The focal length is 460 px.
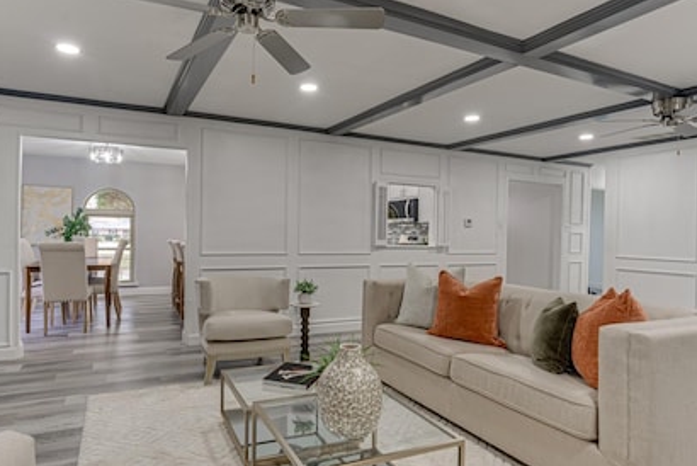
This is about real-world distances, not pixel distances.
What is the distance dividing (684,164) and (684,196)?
16.2 inches

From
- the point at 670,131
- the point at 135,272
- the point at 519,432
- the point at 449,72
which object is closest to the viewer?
the point at 519,432

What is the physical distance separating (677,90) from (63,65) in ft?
16.8

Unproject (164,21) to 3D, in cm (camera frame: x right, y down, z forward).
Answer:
(-113, -129, 274)

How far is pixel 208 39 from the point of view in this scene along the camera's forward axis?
2.22 metres

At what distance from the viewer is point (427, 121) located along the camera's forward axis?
5.37m

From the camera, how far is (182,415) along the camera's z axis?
298 cm

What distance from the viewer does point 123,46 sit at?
3.13 metres

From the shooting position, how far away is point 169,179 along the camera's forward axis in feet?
28.6

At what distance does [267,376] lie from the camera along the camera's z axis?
2637mm

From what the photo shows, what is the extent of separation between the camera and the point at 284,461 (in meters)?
2.37

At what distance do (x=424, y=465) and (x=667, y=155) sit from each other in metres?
5.92

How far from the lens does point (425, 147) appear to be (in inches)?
259

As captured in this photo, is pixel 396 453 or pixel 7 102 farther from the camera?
pixel 7 102

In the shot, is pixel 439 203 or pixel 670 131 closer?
pixel 670 131

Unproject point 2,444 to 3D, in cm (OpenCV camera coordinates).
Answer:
(-75, 46, 94)

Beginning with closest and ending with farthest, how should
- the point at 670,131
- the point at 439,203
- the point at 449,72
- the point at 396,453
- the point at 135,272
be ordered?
the point at 396,453 → the point at 449,72 → the point at 670,131 → the point at 439,203 → the point at 135,272

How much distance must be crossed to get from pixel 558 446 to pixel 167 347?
12.3 feet

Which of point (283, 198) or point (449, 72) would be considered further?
point (283, 198)

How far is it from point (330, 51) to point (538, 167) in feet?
17.9

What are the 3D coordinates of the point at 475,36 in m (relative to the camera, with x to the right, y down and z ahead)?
(0.78, -1.23, 2.95)

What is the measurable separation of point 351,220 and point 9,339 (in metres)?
3.89

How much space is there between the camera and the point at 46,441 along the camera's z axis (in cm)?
254
